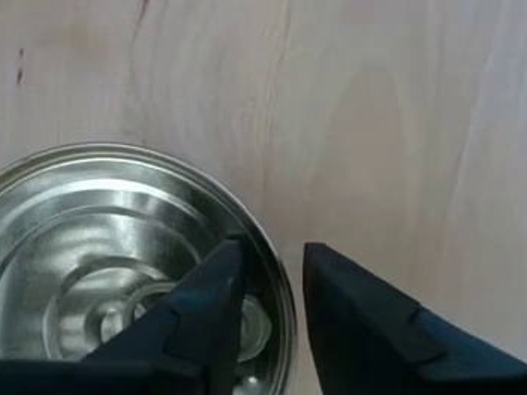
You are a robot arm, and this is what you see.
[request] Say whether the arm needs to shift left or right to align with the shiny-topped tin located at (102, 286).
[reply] Left
